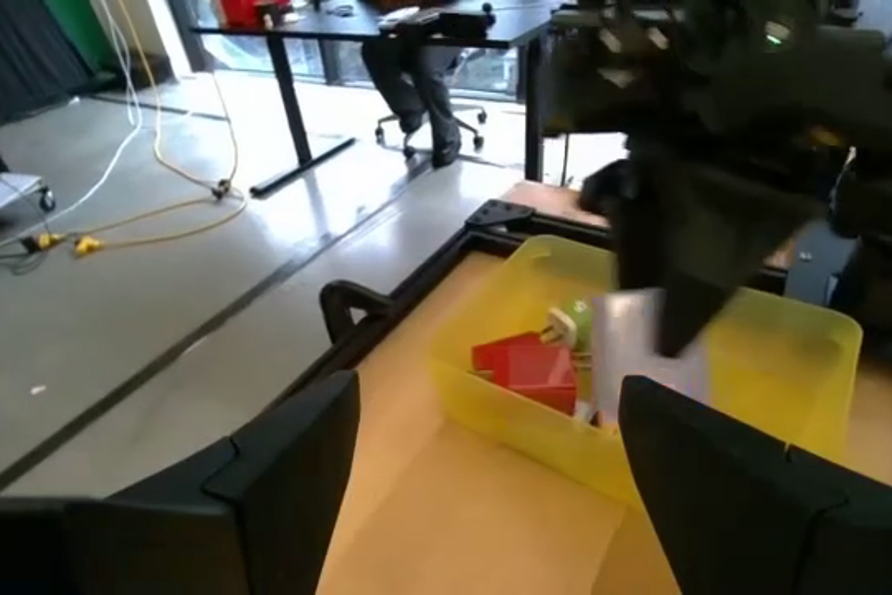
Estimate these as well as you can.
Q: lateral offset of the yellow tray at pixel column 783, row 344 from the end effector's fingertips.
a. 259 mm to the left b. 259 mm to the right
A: b
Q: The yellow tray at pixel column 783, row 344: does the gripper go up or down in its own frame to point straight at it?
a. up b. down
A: b
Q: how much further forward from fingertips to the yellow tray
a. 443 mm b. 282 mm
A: b
